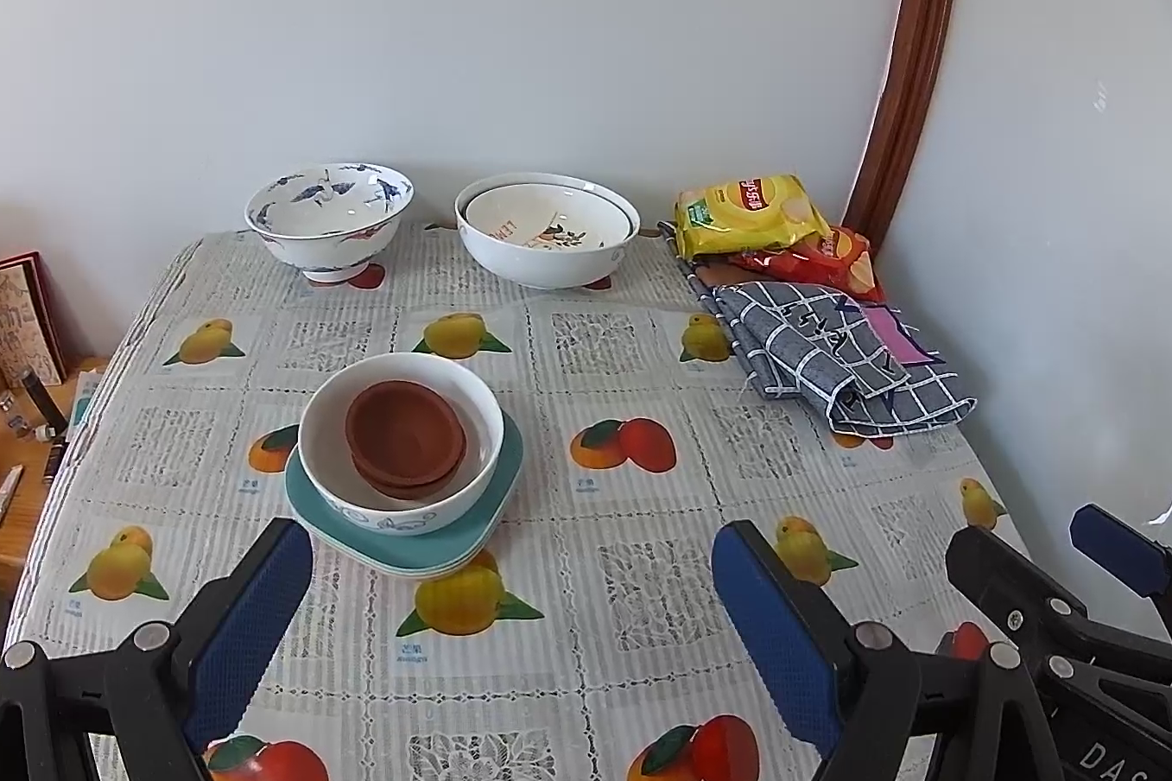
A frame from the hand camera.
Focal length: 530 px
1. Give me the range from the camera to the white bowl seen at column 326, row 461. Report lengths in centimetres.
30.1 centimetres
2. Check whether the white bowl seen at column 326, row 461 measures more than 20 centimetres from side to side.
Nope
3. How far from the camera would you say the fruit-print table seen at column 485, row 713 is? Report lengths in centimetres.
25.5 centimetres
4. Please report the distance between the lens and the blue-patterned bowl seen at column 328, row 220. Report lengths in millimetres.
577 millimetres
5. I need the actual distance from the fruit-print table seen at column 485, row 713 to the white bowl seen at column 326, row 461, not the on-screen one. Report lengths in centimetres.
17.3 centimetres
